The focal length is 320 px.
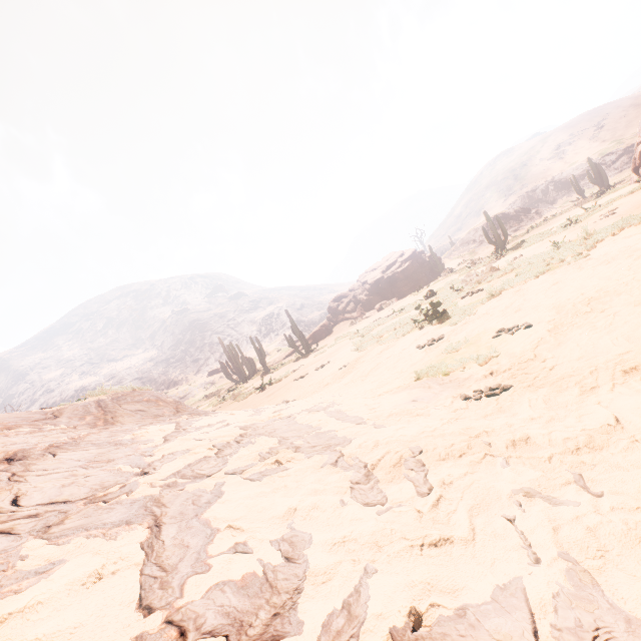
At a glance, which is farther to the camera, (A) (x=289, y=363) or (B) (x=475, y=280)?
(A) (x=289, y=363)

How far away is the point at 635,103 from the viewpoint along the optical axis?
195 feet

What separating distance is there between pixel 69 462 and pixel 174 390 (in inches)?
2074

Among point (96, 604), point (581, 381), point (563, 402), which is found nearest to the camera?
point (96, 604)

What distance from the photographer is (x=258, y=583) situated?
1087 millimetres

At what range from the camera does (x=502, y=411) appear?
2.77 meters

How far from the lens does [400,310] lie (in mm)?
18109

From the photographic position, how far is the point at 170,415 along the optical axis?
5590mm

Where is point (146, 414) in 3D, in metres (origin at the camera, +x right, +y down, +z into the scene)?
(-2.91, 1.57, 5.38)

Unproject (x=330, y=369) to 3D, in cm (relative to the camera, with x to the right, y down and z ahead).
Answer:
(34, 176, 1160)

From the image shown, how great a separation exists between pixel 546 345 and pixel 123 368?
79976mm

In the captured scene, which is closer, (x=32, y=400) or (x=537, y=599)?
(x=537, y=599)

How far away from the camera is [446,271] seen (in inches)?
1194

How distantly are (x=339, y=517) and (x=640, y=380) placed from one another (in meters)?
2.56

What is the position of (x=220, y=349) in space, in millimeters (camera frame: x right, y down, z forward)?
(-20561, 5889, 66125)

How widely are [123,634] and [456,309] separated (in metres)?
9.74

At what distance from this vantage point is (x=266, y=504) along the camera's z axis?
5.27 feet

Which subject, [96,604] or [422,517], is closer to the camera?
[96,604]

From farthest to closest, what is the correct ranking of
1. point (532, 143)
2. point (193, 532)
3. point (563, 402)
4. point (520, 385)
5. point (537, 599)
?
point (532, 143)
point (520, 385)
point (563, 402)
point (193, 532)
point (537, 599)

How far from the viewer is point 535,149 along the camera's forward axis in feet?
231

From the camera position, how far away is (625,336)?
3.27m

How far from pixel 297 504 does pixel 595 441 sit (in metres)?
1.72

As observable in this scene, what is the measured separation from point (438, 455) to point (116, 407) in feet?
17.7
